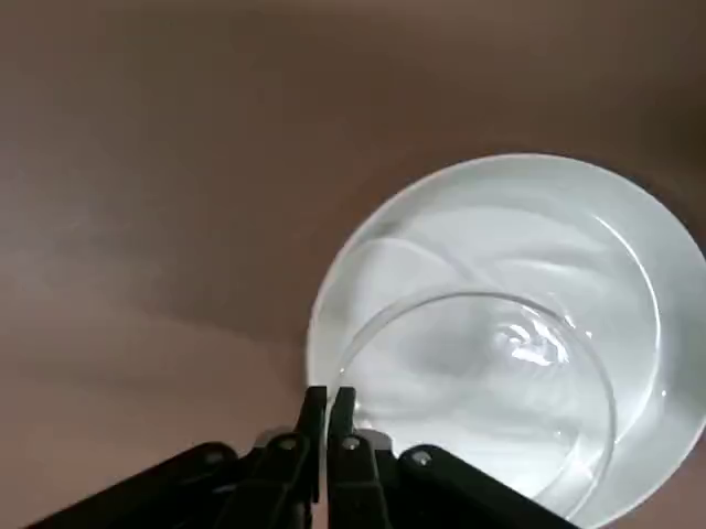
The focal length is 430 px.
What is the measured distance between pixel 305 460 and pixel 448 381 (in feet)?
0.267

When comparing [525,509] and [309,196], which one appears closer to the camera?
[525,509]

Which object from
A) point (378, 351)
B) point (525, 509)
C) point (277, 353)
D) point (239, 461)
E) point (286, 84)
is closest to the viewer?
point (525, 509)

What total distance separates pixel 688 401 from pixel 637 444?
0.031 m

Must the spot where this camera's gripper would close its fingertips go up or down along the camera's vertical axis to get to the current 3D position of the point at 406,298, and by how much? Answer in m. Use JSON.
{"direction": "up", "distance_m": 0.040}

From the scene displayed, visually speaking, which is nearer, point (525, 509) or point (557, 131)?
point (525, 509)

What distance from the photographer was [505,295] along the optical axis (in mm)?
194

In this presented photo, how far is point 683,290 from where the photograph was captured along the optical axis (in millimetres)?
195

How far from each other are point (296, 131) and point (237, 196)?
1.62 inches

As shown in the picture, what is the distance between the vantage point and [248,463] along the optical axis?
105mm

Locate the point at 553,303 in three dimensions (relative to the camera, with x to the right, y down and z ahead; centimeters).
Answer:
(9.5, 1.6, 20.4)

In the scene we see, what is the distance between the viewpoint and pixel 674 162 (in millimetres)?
196

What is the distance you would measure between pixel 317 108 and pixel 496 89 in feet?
0.269

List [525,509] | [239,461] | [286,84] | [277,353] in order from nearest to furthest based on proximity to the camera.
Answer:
[525,509] → [239,461] → [286,84] → [277,353]

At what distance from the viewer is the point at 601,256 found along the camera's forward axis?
0.656 ft

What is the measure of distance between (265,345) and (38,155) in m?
0.141

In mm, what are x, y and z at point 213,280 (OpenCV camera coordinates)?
(-69, 5, 209)

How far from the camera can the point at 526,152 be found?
7.74 inches

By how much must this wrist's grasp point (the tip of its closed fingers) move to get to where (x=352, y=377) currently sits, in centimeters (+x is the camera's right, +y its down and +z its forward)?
(0.7, -0.7, 2.0)

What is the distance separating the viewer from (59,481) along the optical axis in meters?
0.229

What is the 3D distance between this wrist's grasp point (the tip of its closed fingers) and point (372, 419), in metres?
0.031

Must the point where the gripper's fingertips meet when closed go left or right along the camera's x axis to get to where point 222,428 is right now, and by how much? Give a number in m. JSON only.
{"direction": "left", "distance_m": 0.061}

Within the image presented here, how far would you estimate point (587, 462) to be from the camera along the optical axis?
177mm

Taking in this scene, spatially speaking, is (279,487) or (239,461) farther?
(239,461)

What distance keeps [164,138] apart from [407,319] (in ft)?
0.458

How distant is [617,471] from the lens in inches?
7.04

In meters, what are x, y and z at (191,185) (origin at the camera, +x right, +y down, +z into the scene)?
(-0.078, -0.040, 0.202)
